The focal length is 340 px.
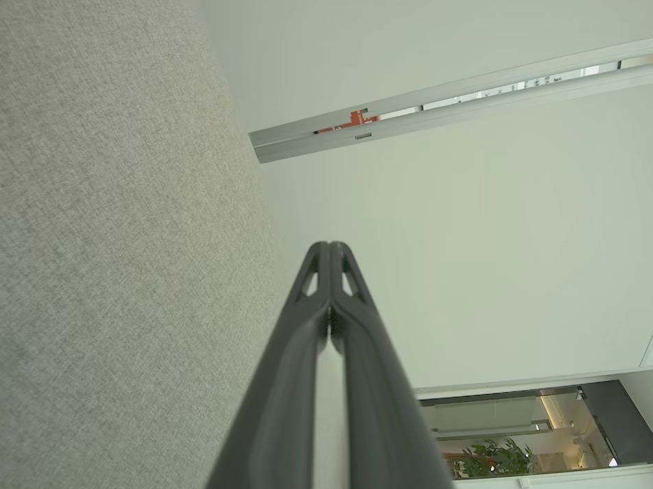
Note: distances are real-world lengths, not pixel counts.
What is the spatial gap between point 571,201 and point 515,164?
17.0 cm

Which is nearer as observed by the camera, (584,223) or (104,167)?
(104,167)

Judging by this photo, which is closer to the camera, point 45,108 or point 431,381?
point 45,108

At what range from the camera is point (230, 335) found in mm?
275

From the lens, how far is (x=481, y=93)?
2.085 feet

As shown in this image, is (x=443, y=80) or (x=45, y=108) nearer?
(x=45, y=108)

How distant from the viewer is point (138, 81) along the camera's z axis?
0.210 meters

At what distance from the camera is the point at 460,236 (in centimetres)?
82.5

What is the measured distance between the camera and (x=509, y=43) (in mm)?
581

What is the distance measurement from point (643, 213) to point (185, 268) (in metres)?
0.976

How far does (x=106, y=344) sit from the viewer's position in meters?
0.167

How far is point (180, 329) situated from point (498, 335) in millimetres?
1023

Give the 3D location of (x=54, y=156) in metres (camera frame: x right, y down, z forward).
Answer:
(-0.128, -0.042, 0.151)

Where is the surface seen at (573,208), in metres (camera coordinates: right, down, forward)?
(0.560, -0.082, 0.761)

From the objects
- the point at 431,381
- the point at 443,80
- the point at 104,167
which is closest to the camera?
the point at 104,167

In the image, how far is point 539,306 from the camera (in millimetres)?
935

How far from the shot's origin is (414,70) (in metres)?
0.620

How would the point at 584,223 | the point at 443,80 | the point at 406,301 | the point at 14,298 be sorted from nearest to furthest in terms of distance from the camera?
the point at 14,298 < the point at 443,80 < the point at 584,223 < the point at 406,301

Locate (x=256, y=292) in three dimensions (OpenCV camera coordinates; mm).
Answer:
(-69, 47, 331)

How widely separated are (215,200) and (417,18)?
0.526 meters

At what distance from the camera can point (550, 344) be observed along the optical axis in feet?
3.347

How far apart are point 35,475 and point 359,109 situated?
68.0 cm

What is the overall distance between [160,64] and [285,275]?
0.258 meters
